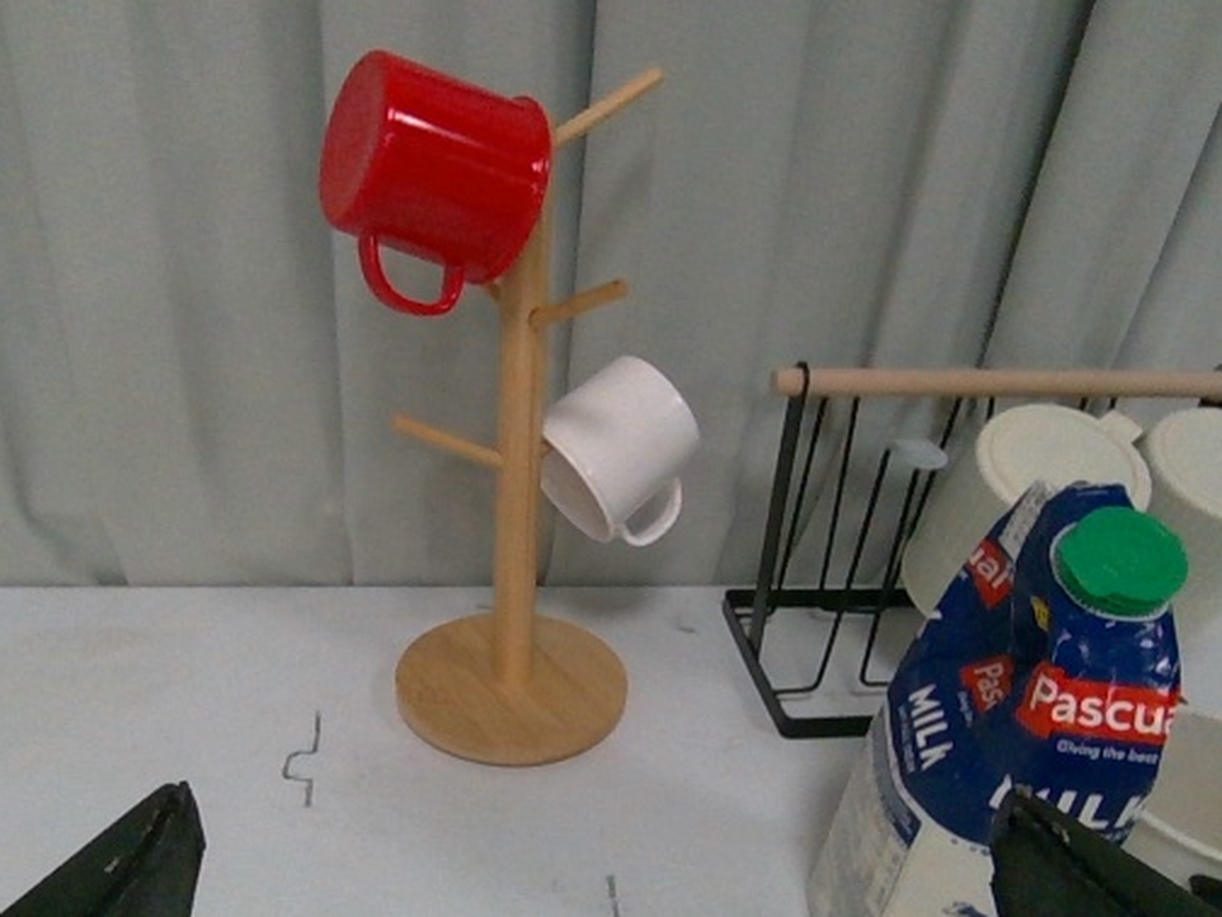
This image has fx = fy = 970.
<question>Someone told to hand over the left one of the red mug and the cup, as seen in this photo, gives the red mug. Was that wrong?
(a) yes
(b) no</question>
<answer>(b) no</answer>
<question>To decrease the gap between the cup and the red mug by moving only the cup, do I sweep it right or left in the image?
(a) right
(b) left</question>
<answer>(b) left</answer>
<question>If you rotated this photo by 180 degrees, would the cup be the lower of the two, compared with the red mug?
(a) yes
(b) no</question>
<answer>(b) no</answer>
